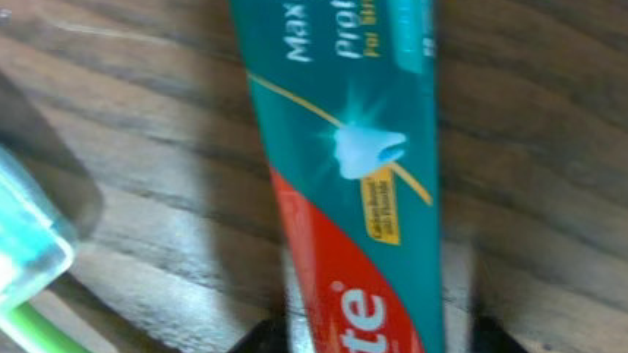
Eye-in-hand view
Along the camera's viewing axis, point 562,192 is 8 centimetres out.
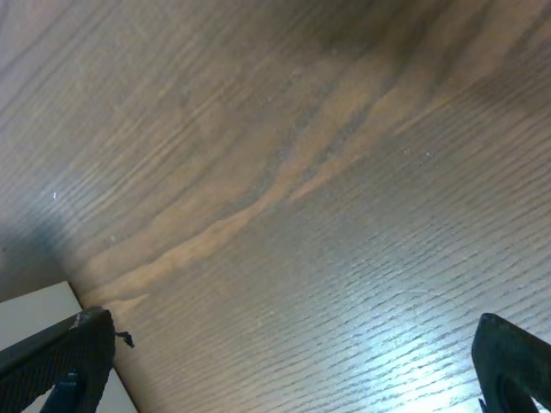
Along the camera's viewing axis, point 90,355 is 9 centimetres out.
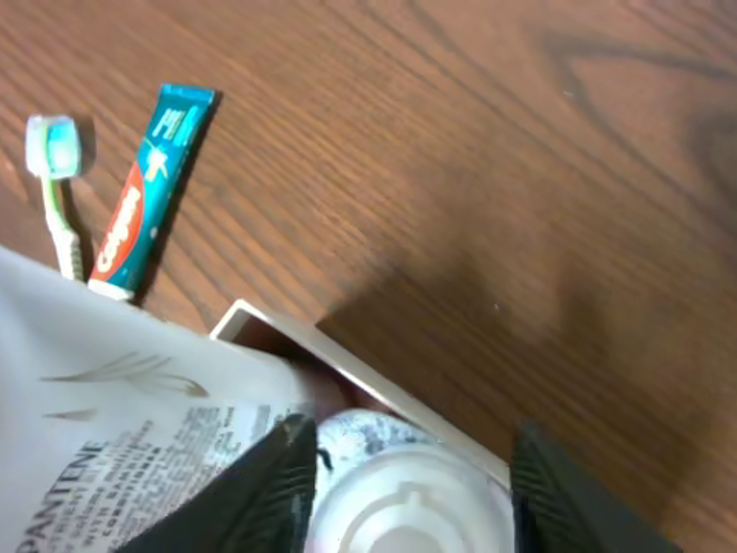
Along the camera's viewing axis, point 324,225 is 27 centimetres out.
